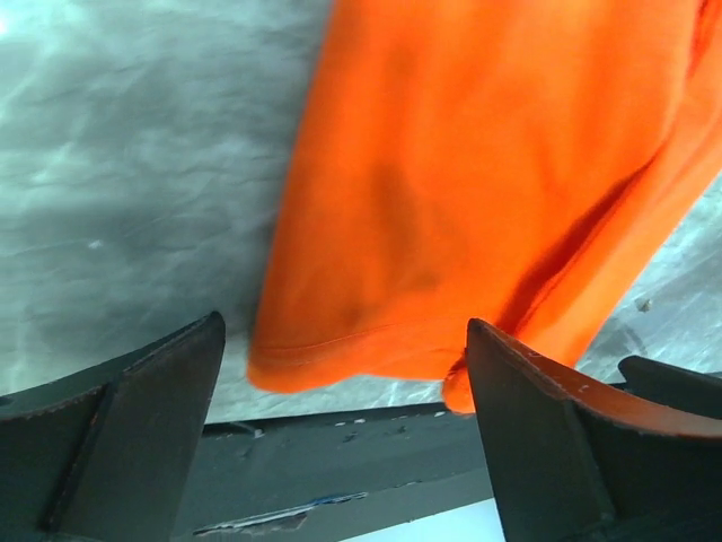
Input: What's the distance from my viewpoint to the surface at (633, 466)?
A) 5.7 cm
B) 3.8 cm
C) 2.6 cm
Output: A) 5.7 cm
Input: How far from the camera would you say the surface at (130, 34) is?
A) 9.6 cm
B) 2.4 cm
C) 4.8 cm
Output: A) 9.6 cm
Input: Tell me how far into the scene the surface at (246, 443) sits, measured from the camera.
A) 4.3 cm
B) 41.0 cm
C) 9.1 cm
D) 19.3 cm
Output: D) 19.3 cm
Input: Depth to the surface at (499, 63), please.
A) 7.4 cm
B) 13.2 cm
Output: B) 13.2 cm
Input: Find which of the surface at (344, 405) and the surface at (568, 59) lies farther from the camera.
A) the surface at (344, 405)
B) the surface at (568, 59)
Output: A) the surface at (344, 405)
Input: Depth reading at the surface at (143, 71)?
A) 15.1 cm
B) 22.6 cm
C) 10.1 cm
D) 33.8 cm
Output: C) 10.1 cm
